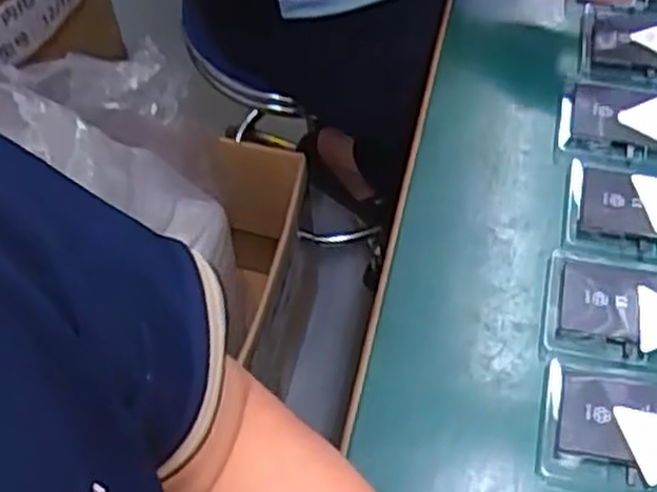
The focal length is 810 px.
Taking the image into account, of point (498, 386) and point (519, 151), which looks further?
point (519, 151)

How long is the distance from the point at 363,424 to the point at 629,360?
0.164 meters

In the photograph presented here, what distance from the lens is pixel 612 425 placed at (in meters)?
0.447

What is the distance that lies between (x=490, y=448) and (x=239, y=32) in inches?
23.77

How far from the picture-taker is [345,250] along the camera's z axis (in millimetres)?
1311

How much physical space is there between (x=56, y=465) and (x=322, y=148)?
3.117 feet

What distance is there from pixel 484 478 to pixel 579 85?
31.1 cm

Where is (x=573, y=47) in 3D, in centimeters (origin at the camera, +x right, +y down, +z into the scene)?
(21.4, -17.3, 69.5)

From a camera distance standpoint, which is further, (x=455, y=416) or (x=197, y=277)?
(x=455, y=416)

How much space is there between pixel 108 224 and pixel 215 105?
0.964 metres

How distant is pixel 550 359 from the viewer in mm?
479

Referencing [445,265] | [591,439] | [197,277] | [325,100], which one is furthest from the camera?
[325,100]

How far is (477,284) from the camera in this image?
0.519m

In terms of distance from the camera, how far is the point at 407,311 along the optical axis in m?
0.508

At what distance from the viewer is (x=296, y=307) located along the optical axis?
139.7 centimetres

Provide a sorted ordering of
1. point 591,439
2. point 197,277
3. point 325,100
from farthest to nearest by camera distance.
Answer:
point 325,100 > point 591,439 > point 197,277

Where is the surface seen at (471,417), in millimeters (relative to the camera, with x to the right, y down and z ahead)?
(84, 101, 470)

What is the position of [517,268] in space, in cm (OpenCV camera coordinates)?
(12.2, 1.5, 51.3)

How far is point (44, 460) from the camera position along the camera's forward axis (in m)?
0.252

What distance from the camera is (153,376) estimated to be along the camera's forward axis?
32.4 cm

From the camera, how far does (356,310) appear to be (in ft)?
4.543

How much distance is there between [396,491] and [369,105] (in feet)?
1.797

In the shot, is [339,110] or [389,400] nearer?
[389,400]
